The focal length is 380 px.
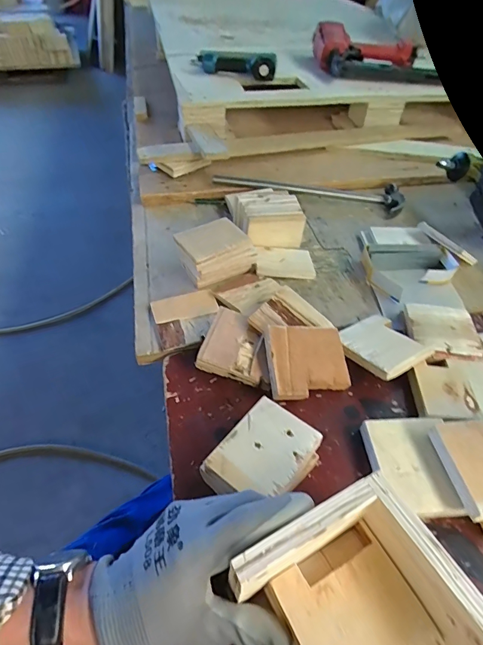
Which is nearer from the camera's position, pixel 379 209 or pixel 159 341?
pixel 159 341

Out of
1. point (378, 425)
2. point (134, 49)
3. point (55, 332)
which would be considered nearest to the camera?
point (378, 425)

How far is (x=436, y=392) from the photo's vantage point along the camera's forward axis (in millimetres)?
423

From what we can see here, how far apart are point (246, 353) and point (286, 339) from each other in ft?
0.16

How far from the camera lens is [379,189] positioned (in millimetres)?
755

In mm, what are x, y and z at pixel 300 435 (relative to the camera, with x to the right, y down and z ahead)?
(56, 106, 357)

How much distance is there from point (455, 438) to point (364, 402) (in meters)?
0.10

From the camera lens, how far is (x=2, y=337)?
1.22m

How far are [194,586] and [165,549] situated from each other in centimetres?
3.0

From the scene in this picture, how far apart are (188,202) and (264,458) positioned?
0.51m

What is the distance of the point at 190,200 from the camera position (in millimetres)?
706

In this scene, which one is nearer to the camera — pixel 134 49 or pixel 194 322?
pixel 194 322

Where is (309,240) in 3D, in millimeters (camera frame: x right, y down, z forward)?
(117, -141, 654)

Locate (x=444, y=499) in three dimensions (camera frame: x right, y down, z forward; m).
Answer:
(0.181, 0.158, 0.341)

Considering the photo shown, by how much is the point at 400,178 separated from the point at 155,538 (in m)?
0.78

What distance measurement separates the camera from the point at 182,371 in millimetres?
454

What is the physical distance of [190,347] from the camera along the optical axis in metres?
0.48

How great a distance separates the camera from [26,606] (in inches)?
9.91

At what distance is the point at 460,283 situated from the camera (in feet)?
1.91

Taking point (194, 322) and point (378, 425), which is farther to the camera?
point (194, 322)

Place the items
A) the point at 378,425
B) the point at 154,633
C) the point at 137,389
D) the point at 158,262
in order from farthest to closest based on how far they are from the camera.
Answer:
the point at 137,389 → the point at 158,262 → the point at 378,425 → the point at 154,633

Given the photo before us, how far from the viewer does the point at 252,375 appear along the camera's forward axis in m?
0.43

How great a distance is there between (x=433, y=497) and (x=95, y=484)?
83.4 cm
